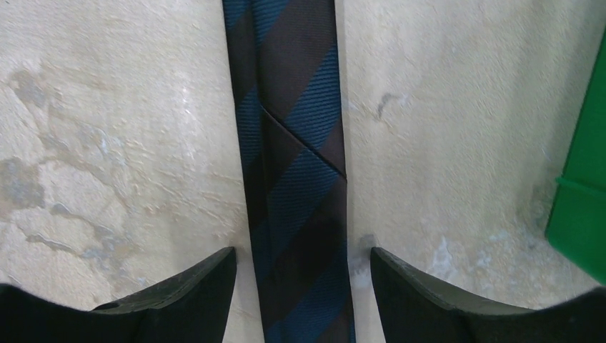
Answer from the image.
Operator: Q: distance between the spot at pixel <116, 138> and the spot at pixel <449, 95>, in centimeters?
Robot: 14.7
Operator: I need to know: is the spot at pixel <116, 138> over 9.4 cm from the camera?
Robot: Yes
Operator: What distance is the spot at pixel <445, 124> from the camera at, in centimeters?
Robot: 13.6
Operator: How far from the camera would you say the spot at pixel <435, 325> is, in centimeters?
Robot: 7.3
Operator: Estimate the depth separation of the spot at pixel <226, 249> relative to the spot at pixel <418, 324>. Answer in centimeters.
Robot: 5.1
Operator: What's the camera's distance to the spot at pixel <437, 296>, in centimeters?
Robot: 8.3
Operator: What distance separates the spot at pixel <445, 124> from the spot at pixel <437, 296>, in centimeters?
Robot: 8.0
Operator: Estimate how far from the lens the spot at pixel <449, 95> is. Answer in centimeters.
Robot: 13.3
